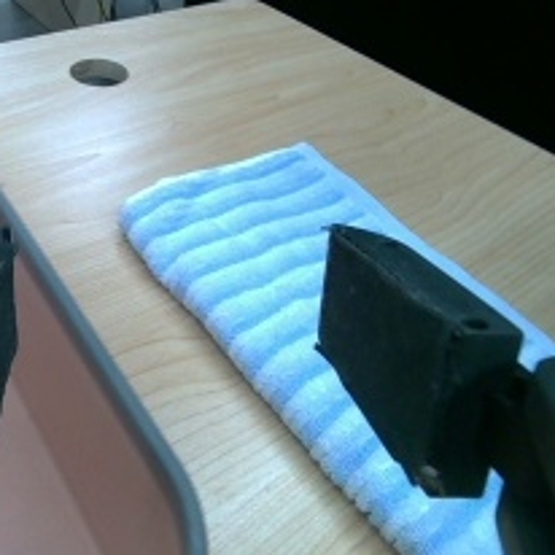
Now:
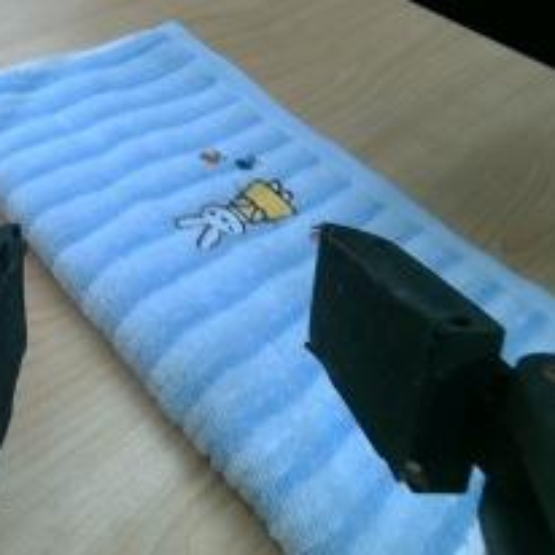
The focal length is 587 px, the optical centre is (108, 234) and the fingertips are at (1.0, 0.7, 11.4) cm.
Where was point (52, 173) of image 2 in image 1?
[222, 270]
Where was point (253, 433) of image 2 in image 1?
[366, 460]
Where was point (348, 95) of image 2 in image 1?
[455, 214]
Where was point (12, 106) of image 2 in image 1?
[182, 209]
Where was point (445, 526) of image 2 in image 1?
out of view
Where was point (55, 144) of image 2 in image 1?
[220, 244]
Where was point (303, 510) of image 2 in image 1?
[407, 516]
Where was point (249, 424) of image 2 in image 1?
[362, 453]
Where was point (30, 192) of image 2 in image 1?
[207, 284]
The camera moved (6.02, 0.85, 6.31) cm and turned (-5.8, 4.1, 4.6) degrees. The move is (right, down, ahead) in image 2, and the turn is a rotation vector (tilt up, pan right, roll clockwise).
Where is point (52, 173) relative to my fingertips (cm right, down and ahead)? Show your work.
In image 1: (222, 270)
Lens distortion: small
Without the rotation = (222, 270) rotated by (5.8, -4.1, -4.6) degrees = (179, 203)
Parallax in x = 179 - 52 = 127 px
Pixels from centre = 179 - 108 = 71 px
Depth = (focal length * move right - pixels from centre * move ahead) / parallax = (587 * 6.02 - 71 * 6.31) / 127 = (3533.74 - 448.01) / 127 = 3085.73 / 127 = 24.3 cm
Right of the camera = (x - centre x) * depth / focal length = (52 - 108) * 24.3 / 587 = -2.3 cm
Down from the camera = (y - centre y) * depth / focal length = (173 - 234) * 24.3 / 587 = -2.5 cm
Offset = (right, down, depth) - fingertips = (-2.3, -2.5, 24.3) - (1.0, 0.7, 11.4) = (-3.3, -3.2, 12.9) cm
If I closed now, would that point be between the fingertips? no
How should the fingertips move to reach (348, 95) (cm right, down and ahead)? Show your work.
In image 1: (455, 214)
Lens distortion: small
Without the rotation = (455, 214) rotated by (5.8, -4.1, -4.6) degrees = (399, 131)
Parallax in x = 399 - 348 = 51 px
Pixels from centre = 399 - 108 = 291 px
Depth = (focal length * move right - pixels from centre * move ahead) / parallax = (587 * 6.02 - 291 * 6.31) / 51 = (3533.74 - 1836.21) / 51 = 1697.53 / 51 = 33.3 cm
Right of the camera: about 13.8 cm
Down from the camera: about -7.9 cm
Offset = (right, down, depth) - fingertips = (13.8, -7.9, 33.3) - (1.0, 0.7, 11.4) = (12.8, -8.6, 21.9) cm
If I closed now, would that point be between the fingertips? no
